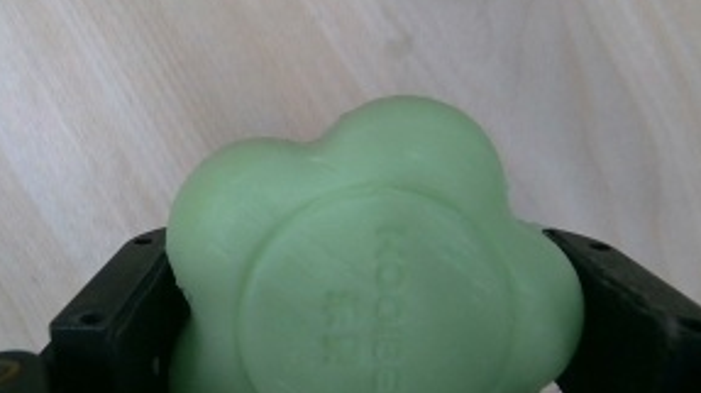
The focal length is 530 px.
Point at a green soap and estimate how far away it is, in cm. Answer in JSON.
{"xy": [387, 301], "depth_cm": 6.7}
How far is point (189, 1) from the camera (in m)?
0.143
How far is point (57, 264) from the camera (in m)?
0.147
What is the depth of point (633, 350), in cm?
7.1
